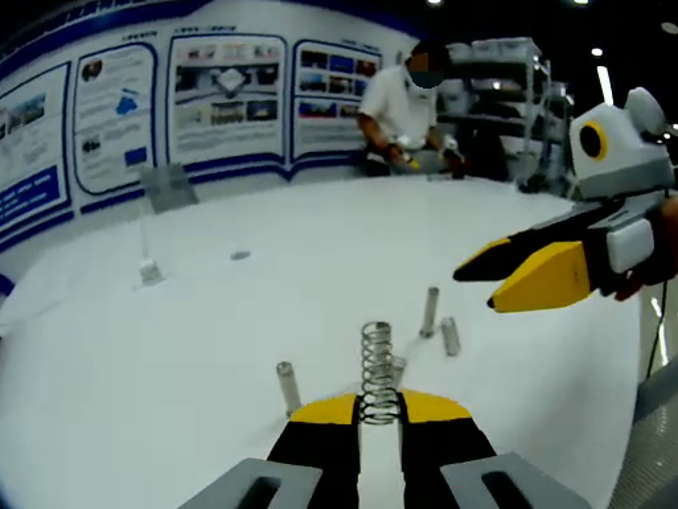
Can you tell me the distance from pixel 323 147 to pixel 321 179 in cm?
29.9

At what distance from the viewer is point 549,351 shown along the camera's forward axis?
236mm

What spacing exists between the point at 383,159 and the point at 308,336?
1.42m

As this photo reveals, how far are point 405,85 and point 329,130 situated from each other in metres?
1.12

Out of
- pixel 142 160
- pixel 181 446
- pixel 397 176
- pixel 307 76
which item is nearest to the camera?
pixel 181 446

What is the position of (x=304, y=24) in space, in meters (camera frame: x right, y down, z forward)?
(-0.366, -1.982, 1.808)

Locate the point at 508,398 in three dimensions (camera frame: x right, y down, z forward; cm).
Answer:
(14.8, 13.0, 19.3)

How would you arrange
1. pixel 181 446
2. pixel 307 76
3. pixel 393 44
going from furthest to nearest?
pixel 393 44
pixel 307 76
pixel 181 446

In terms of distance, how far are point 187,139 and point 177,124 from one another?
140 millimetres

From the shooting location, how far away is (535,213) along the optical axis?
32.42 inches

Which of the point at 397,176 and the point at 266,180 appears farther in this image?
the point at 266,180

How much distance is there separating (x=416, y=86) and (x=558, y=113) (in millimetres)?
2599

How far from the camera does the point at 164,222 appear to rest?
73.8 centimetres

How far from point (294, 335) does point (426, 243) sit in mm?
348

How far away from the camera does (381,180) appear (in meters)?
1.31

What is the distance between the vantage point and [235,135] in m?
1.94

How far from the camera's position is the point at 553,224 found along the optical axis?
15.2 cm

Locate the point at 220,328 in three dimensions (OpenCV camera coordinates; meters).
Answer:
(-0.144, 0.086, 0.305)

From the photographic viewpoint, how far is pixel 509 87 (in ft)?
9.27

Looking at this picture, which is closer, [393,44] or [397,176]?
[397,176]

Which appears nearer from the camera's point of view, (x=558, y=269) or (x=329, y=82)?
(x=558, y=269)

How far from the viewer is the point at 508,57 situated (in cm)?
157.7

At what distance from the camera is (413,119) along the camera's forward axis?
1.47 m
